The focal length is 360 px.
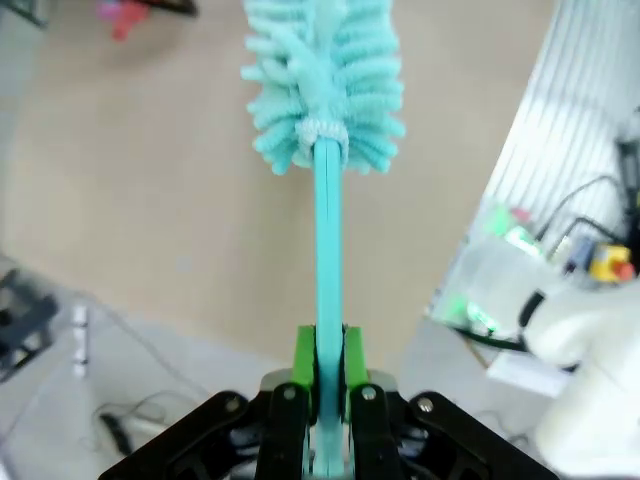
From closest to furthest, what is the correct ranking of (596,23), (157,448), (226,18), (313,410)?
1. (157,448)
2. (313,410)
3. (226,18)
4. (596,23)

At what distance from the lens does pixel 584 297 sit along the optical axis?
371 millimetres

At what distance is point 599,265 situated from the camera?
0.597 meters

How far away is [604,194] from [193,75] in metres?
0.765

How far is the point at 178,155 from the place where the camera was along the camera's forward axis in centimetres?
37.0

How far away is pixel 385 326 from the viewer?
0.469 m

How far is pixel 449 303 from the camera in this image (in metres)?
0.617

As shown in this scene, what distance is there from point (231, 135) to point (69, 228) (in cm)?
24.4

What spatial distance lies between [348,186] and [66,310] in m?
1.539

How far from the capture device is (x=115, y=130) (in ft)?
1.149

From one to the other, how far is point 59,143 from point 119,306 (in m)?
0.224

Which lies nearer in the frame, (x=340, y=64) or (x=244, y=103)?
(x=340, y=64)

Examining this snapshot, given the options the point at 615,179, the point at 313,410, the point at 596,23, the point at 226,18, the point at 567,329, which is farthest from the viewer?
the point at 615,179

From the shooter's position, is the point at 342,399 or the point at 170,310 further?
the point at 170,310

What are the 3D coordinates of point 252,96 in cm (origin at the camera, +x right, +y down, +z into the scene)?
(-7.7, -15.9, 35.8)

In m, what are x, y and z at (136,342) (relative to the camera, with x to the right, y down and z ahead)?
(-0.821, 0.419, 1.395)

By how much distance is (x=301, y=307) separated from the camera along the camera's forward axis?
44.7 centimetres

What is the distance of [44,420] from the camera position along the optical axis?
5.051ft

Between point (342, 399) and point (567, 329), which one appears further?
point (567, 329)

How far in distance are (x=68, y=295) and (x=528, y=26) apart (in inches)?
68.77

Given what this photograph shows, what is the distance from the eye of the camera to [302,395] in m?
0.103

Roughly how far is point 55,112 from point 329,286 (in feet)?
1.396

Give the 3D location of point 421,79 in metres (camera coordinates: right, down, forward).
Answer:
(0.108, -0.187, 0.369)
